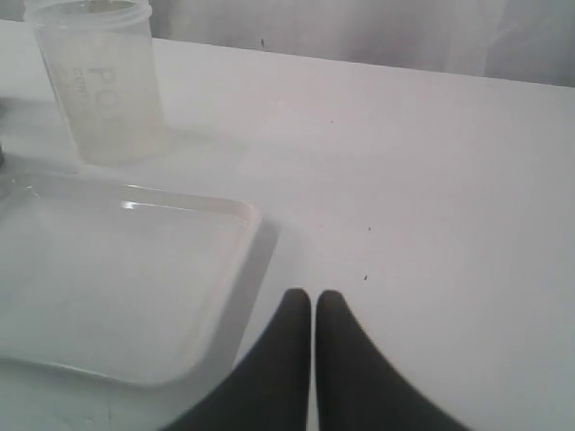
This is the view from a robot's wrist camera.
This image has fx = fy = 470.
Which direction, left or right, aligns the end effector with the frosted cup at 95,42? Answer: left
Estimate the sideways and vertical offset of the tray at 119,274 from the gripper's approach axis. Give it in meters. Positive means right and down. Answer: (-0.136, 0.092)
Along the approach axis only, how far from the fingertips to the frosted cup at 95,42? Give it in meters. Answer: 0.321
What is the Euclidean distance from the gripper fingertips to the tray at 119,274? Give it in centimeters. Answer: 26.6
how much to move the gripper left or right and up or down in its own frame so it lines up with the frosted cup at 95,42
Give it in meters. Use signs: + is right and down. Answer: (-0.174, -0.064)
